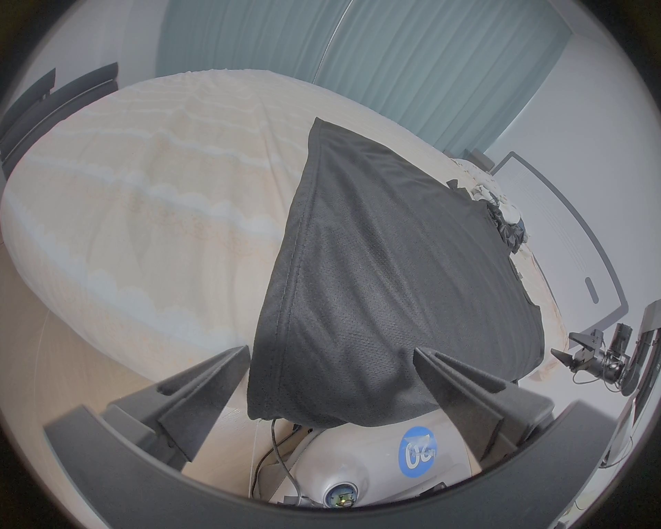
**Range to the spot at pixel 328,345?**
about 9.0 cm

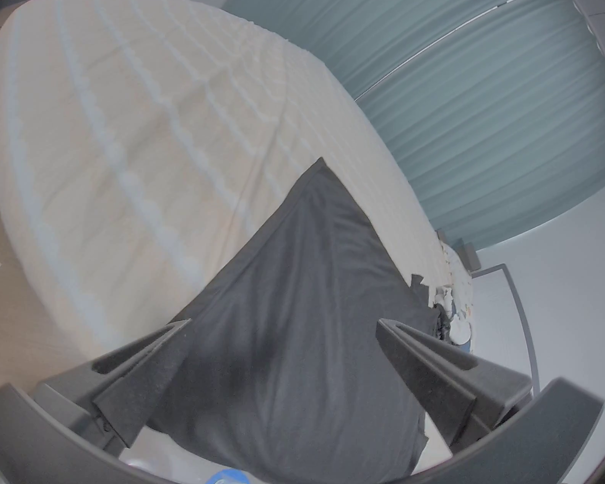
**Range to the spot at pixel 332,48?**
about 109.3 cm

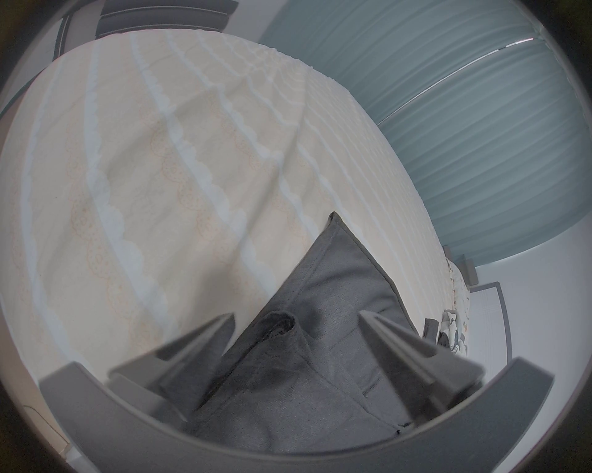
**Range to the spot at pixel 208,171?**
about 12.0 cm

